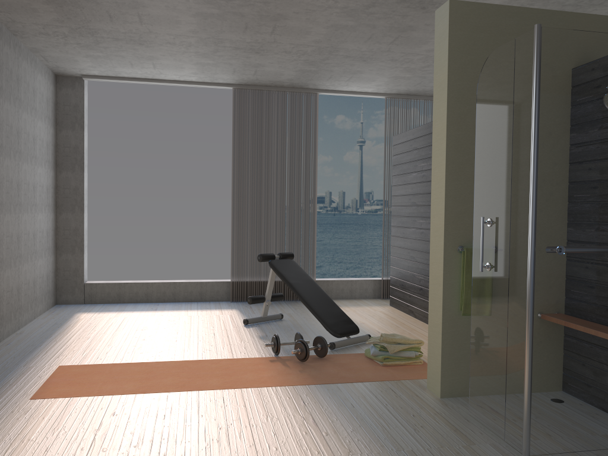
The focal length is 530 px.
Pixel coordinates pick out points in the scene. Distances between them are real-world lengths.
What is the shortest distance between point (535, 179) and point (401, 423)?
1.50 metres

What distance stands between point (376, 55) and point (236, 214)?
104 inches

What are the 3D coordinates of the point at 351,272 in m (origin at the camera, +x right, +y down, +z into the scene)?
(3.34, 3.09, 36.81)

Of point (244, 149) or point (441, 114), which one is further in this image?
point (244, 149)

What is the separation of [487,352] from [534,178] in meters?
0.99

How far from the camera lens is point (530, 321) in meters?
2.51

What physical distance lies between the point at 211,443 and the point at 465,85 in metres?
2.57

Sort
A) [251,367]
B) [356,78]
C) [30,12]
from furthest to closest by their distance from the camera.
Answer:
[356,78] → [30,12] → [251,367]

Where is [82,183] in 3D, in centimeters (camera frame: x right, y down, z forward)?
(-270, -54, 642)

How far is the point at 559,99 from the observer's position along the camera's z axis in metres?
2.51

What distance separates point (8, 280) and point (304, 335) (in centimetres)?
275

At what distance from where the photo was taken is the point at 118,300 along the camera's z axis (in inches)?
258

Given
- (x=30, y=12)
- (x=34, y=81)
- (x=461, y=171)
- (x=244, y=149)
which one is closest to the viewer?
(x=461, y=171)

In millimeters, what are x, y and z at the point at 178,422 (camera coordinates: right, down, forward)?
(-696, 1078, 2919)

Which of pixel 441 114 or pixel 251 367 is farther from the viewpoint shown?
pixel 251 367

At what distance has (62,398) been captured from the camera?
326 cm

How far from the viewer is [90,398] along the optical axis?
10.7 feet

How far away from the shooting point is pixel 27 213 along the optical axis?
17.3ft

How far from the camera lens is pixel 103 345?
452cm

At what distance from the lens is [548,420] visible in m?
2.55

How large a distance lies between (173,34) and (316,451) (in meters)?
3.81

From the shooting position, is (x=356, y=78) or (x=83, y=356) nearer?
(x=83, y=356)

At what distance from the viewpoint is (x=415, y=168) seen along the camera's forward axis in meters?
5.92
